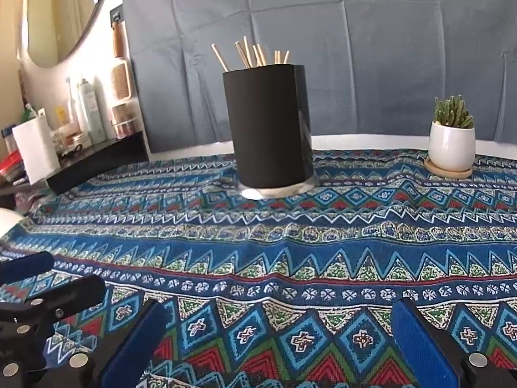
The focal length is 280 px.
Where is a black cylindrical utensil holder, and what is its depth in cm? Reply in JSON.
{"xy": [266, 99], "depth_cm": 30.5}
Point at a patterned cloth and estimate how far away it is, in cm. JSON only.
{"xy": [276, 386], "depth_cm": 13.5}
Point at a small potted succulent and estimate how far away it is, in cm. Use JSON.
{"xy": [453, 128], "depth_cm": 32.4}
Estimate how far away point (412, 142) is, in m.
0.56
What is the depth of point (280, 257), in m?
0.24
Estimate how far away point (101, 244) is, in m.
0.30
